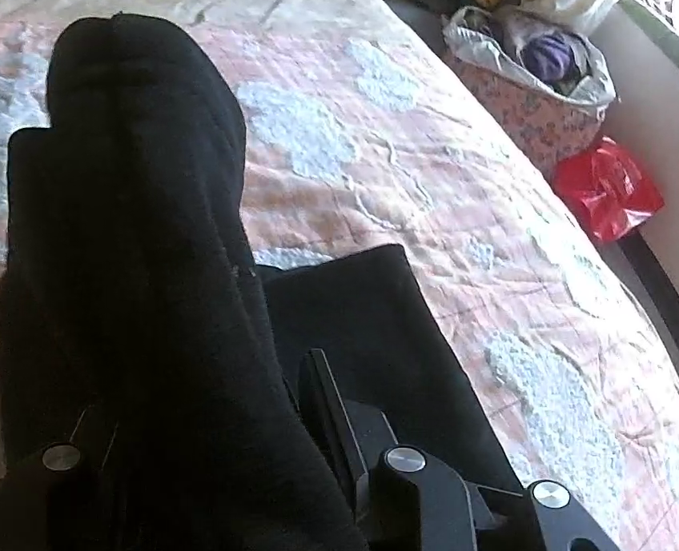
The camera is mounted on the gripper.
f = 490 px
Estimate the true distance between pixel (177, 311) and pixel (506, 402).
~27.1 cm
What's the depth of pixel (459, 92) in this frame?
~60.1 cm
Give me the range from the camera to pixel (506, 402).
~30.5 cm
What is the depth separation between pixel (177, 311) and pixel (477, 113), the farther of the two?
~48.7 cm
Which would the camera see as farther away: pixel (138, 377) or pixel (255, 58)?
pixel (255, 58)
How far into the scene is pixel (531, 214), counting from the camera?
~46.4 cm
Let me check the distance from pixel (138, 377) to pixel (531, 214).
~45.2 cm
